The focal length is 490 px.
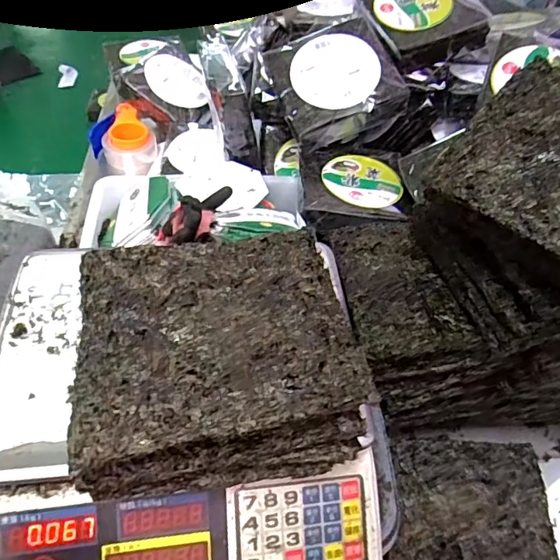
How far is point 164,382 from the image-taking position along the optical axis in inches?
13.24

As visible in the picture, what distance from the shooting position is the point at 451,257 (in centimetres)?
54.3

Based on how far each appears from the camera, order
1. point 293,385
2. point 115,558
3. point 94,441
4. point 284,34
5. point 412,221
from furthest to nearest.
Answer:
1. point 284,34
2. point 412,221
3. point 115,558
4. point 293,385
5. point 94,441

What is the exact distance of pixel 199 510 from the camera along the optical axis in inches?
16.10

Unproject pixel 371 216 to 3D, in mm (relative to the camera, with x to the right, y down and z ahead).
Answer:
(148, -103, 778)

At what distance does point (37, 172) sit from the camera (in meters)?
2.17

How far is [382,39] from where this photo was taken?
2.820 ft

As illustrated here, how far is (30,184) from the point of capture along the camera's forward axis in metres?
2.12

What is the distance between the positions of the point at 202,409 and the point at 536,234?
315 millimetres

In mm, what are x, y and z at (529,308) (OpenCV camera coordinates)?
(239, 27, 459)

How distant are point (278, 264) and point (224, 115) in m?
0.52

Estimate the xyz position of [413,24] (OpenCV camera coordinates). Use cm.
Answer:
(24.2, -46.4, 86.6)

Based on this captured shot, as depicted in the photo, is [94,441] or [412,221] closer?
[94,441]

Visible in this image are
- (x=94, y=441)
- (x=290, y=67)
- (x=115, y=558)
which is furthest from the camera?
(x=290, y=67)

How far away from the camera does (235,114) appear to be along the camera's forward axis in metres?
0.85

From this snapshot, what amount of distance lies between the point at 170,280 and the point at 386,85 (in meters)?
0.61

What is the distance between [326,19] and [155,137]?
45.8 cm

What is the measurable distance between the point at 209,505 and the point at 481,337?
31.8 centimetres

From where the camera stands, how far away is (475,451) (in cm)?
62.1

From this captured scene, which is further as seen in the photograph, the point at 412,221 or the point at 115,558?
the point at 412,221

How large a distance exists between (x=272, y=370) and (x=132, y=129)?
0.87 meters

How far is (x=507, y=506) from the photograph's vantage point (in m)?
0.58

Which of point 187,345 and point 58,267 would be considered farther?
point 58,267
